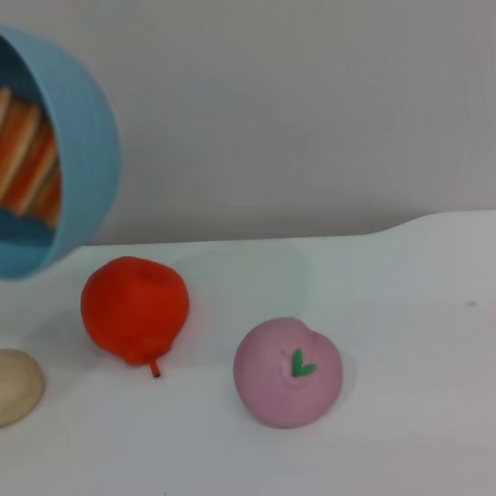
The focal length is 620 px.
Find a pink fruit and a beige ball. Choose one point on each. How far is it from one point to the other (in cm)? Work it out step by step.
Pink fruit: at (288, 366), depth ≈ 37.6 cm
Beige ball: at (3, 382), depth ≈ 46.4 cm
Gap in the image plane ≈ 20.0 cm
Depth gap = 46.4 − 37.6 = 8.8 cm
Straight-line distance = √(gap in the image plane² + depth gap²) = √(20.0² + 8.8²) = 21.9 cm
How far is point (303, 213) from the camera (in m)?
0.57
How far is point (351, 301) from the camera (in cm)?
45.9
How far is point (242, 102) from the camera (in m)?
0.52
